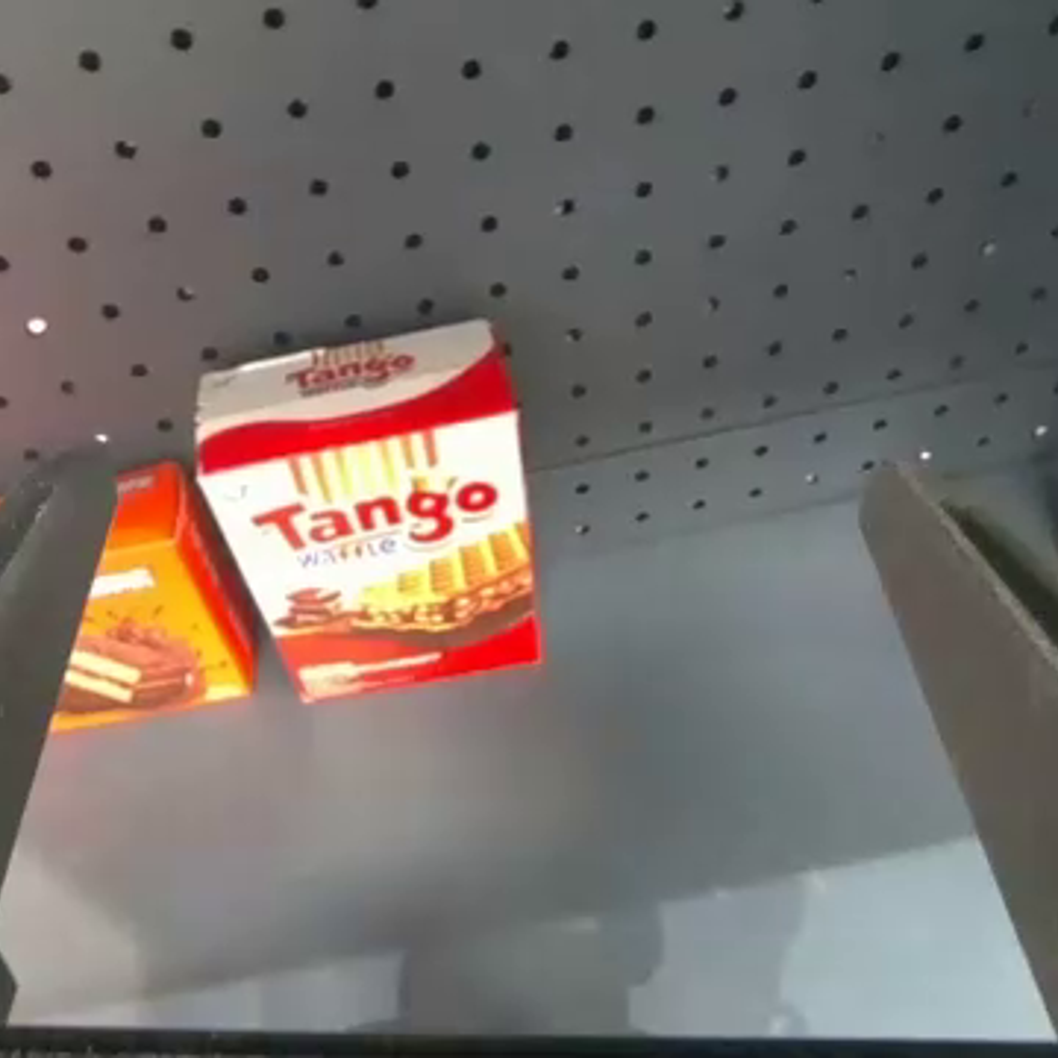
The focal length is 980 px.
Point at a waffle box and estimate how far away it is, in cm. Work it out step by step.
Pixel: (357, 436)
Edge pixels: (227, 540), (523, 489)
Size in pixels = √((523 − 227)² + (540 − 489)²) = 300 px
True size ≈ 9.7 cm
Depth = focal length × true size / size in pixels = 980 × 9.7 / 300 = 31.7 cm
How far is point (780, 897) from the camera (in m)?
0.317
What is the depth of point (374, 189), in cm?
29.6
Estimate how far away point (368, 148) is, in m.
0.286
